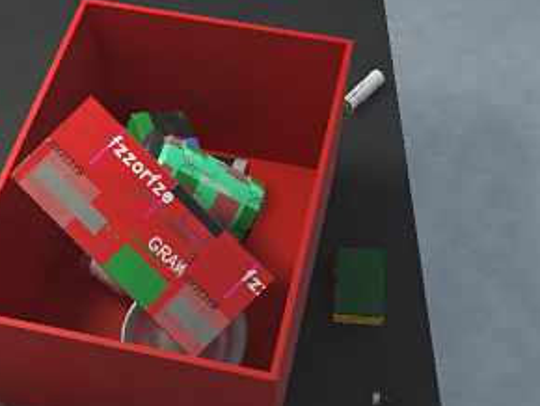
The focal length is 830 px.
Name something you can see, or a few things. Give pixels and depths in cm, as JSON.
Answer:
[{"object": "sponge", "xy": [358, 285], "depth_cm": 94.9}, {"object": "box", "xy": [142, 228], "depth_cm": 72.0}]

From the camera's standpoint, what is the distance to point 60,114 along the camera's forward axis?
90.0 cm

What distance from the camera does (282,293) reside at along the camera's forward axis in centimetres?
96.7

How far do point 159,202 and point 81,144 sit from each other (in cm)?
8.5

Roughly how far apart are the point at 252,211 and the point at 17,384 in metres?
0.295

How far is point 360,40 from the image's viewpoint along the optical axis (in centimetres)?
121.6

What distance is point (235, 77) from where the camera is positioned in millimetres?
972

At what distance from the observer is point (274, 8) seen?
125.1 centimetres

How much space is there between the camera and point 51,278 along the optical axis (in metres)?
0.949

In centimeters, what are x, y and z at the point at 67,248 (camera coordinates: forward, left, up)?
(99.1, 24.5, -5.5)

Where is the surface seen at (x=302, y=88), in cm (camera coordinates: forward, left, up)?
(96.4, -3.6, 12.9)

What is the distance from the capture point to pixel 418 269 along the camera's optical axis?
0.994 metres

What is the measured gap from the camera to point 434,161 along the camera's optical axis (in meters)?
1.904
